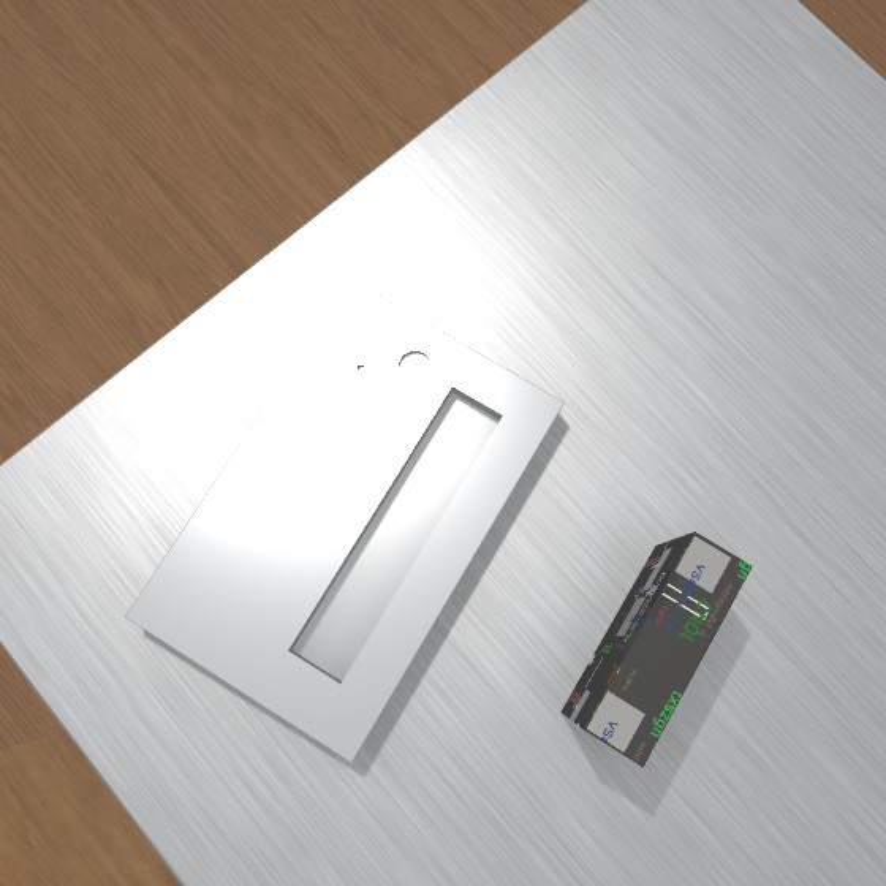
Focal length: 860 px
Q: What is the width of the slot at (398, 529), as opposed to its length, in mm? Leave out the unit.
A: 32
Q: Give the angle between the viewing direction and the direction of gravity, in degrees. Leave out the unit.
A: 12
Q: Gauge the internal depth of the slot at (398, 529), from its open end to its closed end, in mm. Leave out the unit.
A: 13
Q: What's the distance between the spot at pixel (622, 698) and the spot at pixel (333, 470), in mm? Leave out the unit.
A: 186
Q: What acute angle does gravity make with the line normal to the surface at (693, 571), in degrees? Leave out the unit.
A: 0
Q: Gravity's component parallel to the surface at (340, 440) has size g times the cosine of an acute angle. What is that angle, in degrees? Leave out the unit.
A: 90
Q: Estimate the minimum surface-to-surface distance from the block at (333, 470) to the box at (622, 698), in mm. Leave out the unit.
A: 81
